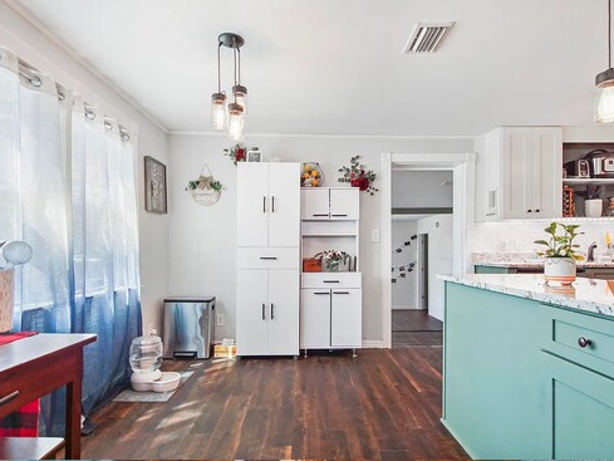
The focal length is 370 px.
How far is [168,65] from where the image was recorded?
257 cm

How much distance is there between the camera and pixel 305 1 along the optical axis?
1.85 m

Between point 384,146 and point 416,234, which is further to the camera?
point 416,234

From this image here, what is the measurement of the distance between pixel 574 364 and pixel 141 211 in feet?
11.0

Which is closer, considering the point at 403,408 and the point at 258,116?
the point at 403,408

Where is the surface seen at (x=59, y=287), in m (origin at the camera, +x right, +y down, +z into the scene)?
(-1.43, 0.33, 2.17)

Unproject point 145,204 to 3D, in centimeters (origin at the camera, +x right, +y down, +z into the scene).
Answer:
(-153, -25, 351)

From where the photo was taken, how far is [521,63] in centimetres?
246

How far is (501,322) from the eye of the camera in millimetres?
1684

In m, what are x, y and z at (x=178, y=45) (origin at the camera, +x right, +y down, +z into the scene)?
(-0.79, -1.14, 2.28)

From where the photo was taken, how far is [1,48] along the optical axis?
182cm

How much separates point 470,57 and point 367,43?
0.71 meters

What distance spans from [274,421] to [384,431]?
71 centimetres

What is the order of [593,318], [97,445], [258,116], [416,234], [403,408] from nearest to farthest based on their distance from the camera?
[593,318] → [97,445] → [403,408] → [258,116] → [416,234]

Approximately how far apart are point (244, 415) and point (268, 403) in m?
0.23

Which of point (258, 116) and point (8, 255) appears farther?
point (258, 116)

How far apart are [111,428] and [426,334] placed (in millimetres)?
3780

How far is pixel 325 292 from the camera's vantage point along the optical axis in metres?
3.86

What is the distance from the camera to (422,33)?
2.09m

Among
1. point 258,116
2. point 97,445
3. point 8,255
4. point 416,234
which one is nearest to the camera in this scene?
point 8,255

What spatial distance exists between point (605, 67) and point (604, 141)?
1.81 m

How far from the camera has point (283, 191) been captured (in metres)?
3.79

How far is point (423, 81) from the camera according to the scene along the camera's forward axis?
275cm
